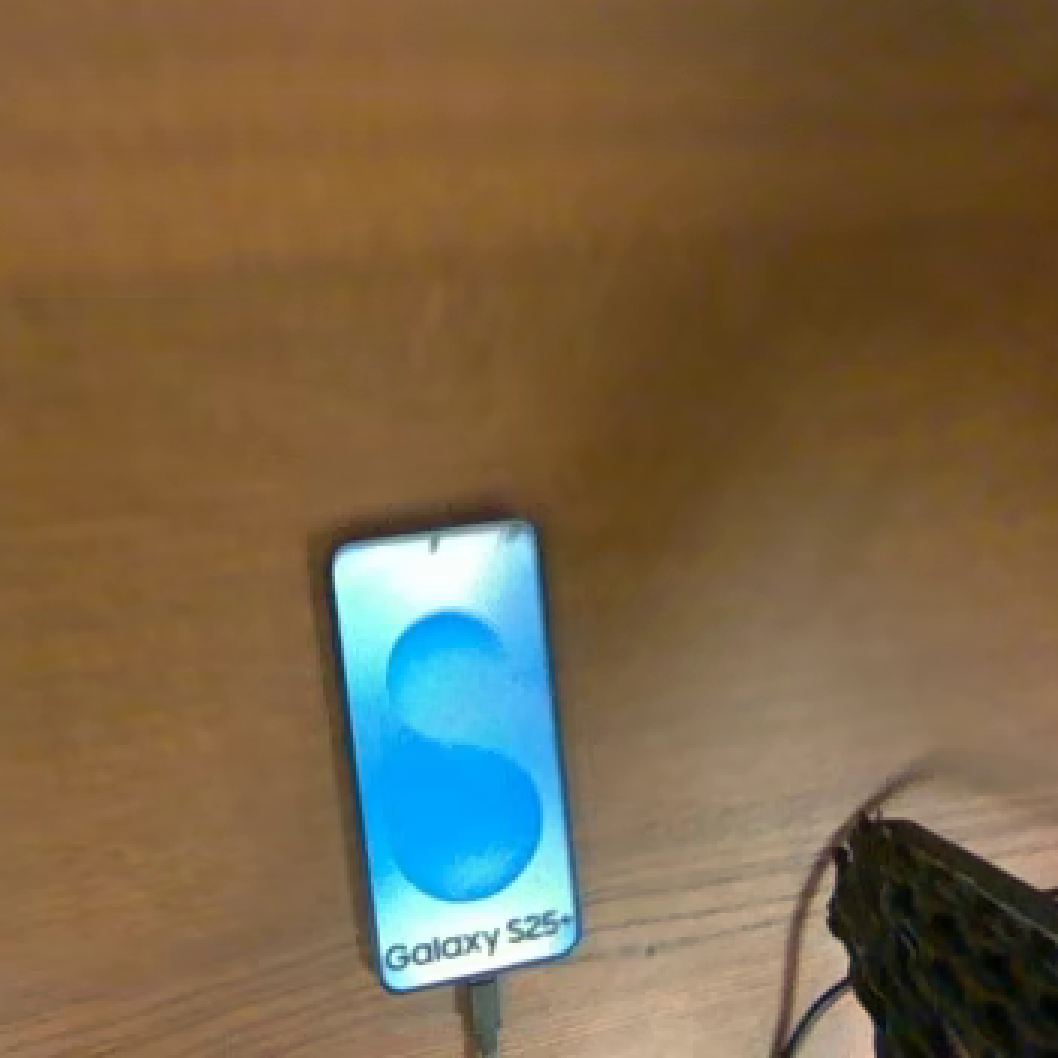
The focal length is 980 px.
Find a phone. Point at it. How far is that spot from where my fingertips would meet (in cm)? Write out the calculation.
Where the fingertips would meet: at (396, 864), depth ≈ 9.5 cm
Phone: at (435, 589), depth ≈ 33.7 cm
Forward = object depth − fingertip depth = 33.7 − 9.5 = 24.2 cm
Right of the fingertips ≈ 1.1 cm
Down from the fingertips ≈ -0.9 cm
Distance = √(forward² + right² + down²) = √(24.2² + 1.1² + (-0.9)²) = 24.2 cm
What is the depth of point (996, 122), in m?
0.400
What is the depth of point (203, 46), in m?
0.327
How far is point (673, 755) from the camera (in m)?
0.369
